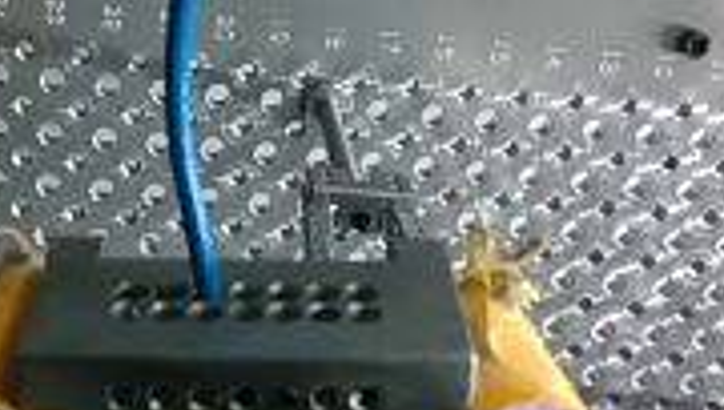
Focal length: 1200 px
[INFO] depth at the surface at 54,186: 0.445 m
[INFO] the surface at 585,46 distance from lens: 0.445 m
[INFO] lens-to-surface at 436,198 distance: 0.461 m
